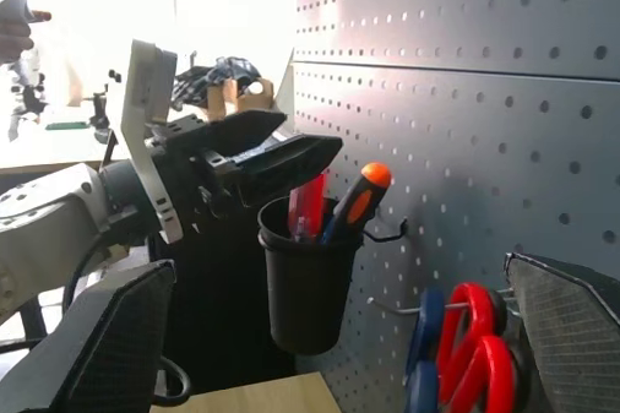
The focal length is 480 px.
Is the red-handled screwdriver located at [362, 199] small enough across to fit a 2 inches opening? Yes
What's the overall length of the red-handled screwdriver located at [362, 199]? 2.7 inches
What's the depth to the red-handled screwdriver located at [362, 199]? 13.9 inches
